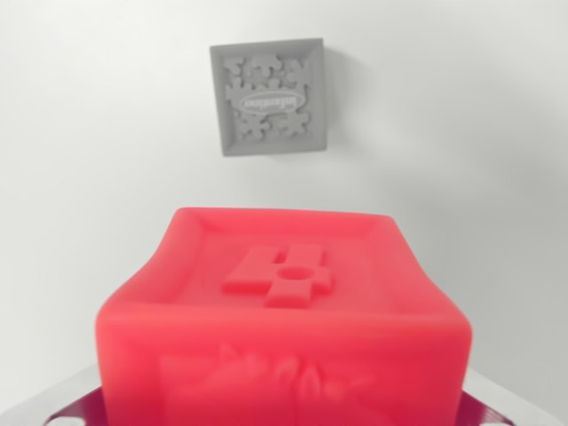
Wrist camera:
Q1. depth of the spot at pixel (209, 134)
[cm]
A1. Somewhere near 28.1 centimetres.

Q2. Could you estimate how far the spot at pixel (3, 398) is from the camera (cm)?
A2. Roughly 33.7 centimetres from the viewpoint.

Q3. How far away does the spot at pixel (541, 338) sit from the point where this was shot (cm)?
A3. The camera is 31.9 centimetres from the spot at pixel (541, 338).

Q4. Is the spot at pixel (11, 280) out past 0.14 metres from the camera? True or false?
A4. True

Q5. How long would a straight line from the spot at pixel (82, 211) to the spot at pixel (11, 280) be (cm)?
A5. approx 7.4 centimetres

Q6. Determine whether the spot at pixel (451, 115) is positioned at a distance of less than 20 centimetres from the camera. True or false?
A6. False

